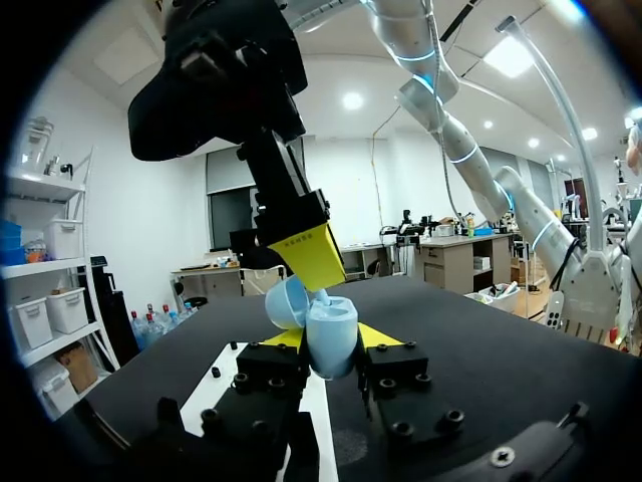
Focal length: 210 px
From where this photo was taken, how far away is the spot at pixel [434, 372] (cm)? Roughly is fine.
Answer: Approx. 19 centimeters.
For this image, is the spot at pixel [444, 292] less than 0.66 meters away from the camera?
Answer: Yes.
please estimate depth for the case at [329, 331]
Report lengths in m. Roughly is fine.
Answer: Approx. 0.09 meters.
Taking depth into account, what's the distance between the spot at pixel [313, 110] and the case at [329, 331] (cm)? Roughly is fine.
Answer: Approx. 267 centimeters.
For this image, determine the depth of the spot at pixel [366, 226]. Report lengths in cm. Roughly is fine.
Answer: Approx. 272 centimeters.
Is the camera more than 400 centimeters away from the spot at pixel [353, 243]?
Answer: No.
